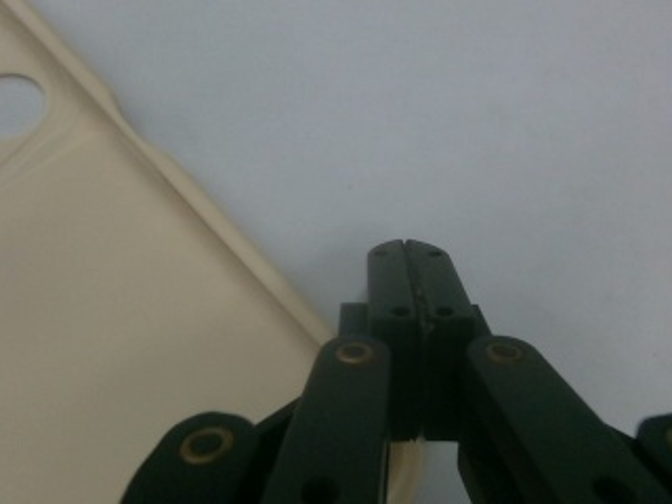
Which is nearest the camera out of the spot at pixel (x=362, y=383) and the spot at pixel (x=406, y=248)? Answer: The spot at pixel (x=362, y=383)
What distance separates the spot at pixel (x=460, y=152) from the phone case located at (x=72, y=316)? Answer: 4.0 in
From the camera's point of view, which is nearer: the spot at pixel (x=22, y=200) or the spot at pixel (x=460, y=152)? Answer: The spot at pixel (x=22, y=200)
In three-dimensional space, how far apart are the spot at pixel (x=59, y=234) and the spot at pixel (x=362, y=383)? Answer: 2.7 in
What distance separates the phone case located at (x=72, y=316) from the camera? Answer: 3.4 in
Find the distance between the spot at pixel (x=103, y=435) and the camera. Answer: 3.2 in
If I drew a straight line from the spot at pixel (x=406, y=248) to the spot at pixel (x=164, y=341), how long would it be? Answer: 2.0 in
